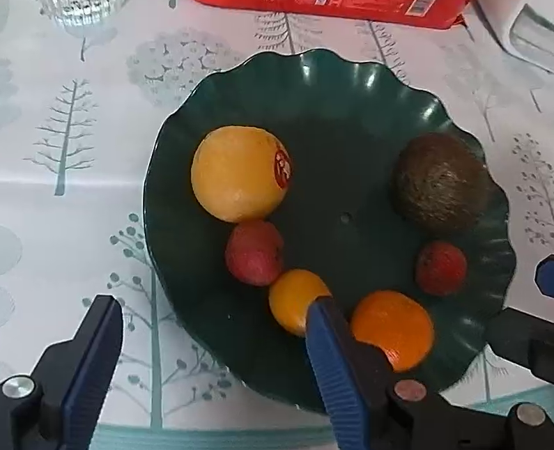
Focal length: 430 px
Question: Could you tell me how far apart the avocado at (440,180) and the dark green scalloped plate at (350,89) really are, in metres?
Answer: 0.104 m

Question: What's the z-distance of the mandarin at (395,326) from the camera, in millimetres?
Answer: 207 mm

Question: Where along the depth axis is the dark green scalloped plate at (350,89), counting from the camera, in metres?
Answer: 0.299 m

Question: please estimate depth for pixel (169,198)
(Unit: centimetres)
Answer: 22.9 cm

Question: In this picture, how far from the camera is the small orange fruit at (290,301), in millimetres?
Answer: 213 mm

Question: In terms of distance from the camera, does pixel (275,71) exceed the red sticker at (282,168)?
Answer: Yes

